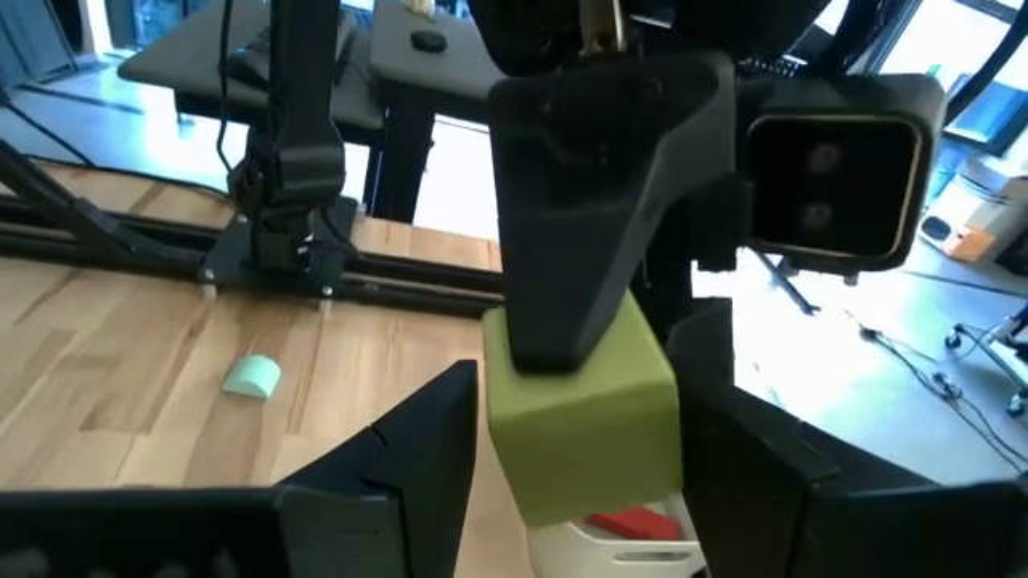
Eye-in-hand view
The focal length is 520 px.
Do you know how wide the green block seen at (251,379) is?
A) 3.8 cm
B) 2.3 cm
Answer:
A)
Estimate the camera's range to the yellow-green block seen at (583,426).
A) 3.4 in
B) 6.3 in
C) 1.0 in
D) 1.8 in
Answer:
A)
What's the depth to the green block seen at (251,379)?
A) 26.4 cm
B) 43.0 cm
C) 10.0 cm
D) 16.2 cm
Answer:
B)
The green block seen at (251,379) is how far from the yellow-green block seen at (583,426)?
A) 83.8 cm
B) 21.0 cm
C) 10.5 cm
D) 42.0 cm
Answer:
D)
